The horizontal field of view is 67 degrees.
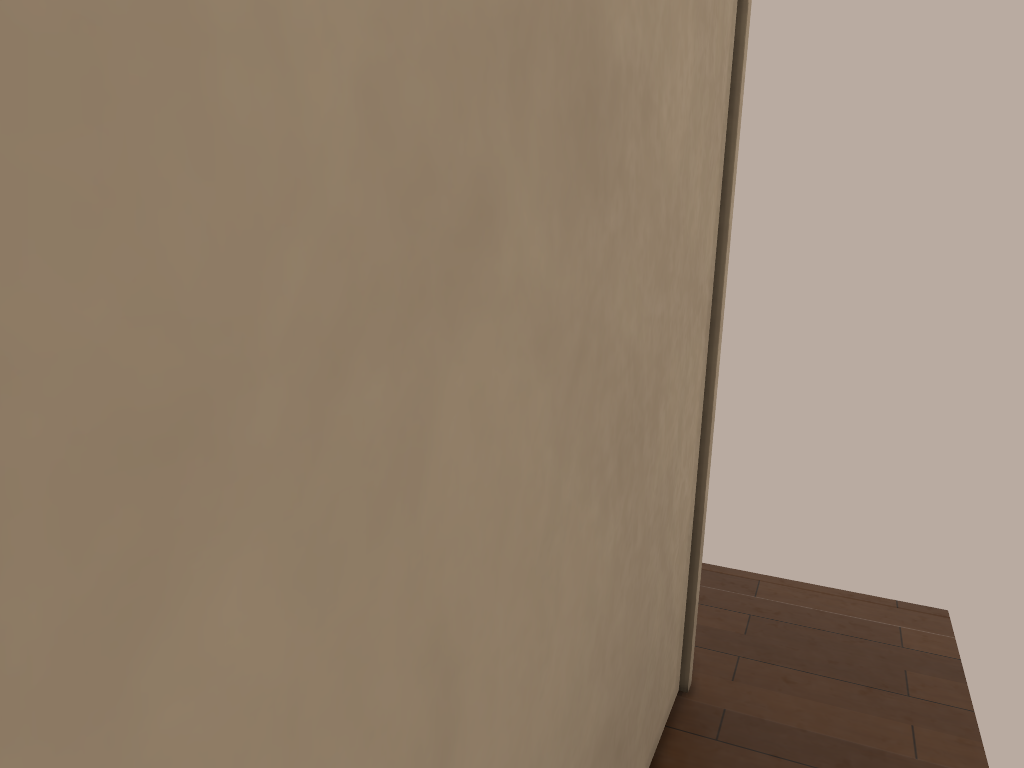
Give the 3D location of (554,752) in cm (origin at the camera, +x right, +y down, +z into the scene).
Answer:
(5.8, 49.9, 105.6)

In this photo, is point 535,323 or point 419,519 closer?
point 419,519

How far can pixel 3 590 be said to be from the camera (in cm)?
30.9

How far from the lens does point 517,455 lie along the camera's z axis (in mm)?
808

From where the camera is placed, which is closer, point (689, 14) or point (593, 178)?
point (593, 178)

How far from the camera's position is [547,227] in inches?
32.14

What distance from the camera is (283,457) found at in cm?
46.0

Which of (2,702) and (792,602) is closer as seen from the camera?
(2,702)

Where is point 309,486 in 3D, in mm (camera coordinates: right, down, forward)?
(-126, 64, 486)

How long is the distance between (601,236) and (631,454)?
0.426 meters

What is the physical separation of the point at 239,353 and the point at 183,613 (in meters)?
0.137

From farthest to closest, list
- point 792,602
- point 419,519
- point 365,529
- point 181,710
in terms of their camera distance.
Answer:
point 792,602
point 419,519
point 365,529
point 181,710

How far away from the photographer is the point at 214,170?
386mm

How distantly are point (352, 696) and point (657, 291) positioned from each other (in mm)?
930

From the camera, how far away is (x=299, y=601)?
490mm

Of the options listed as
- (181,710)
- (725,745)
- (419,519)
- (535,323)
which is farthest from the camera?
(725,745)

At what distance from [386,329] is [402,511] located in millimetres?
145

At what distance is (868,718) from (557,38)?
1.920 m

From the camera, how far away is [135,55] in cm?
33.8

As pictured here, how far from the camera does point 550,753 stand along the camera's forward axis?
1039mm

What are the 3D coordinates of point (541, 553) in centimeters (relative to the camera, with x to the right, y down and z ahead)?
(3.5, 19.9, 91.4)

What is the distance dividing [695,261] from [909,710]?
1.355 metres

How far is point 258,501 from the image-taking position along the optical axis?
1.456 ft
